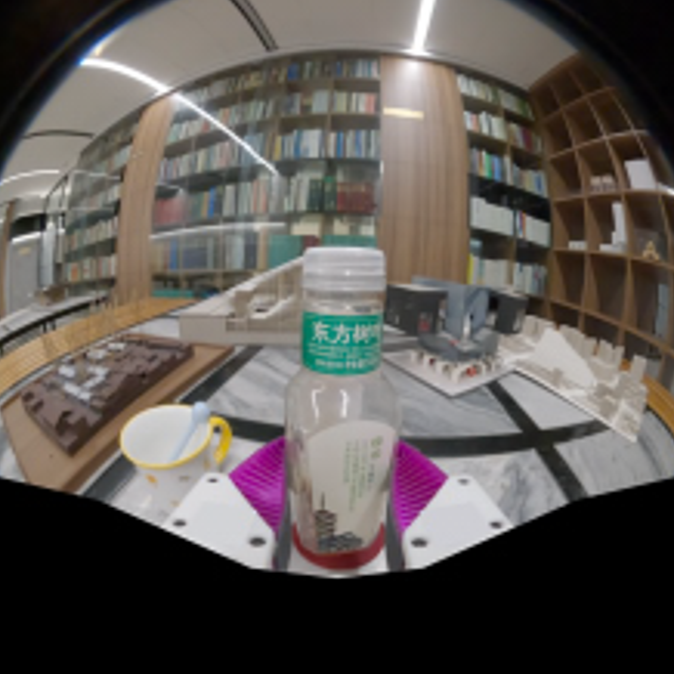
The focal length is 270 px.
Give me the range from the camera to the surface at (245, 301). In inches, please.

27.5 in

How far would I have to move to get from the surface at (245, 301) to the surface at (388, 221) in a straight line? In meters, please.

1.637 m

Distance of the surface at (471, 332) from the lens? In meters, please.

0.558 m

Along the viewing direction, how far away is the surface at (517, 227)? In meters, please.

1.839 m

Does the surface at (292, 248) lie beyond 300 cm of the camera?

No

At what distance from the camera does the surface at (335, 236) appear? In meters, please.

2.067 m

